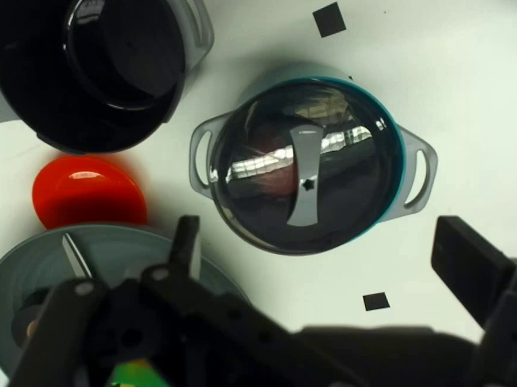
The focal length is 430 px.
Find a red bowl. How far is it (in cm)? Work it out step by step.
Pixel: (87, 193)
Opposite edges: (31, 193), (140, 188)
Size in pixels = sqrt((140 - 31)^2 + (193 - 188)^2) = 109 px
Actual size ≈ 8.9 cm
Distance = focal length * actual size / size in pixels = 430 * 8.9 / 109 = 35.1 cm
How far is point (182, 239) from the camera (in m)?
0.14
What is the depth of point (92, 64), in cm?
31.7
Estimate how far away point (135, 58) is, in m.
0.32
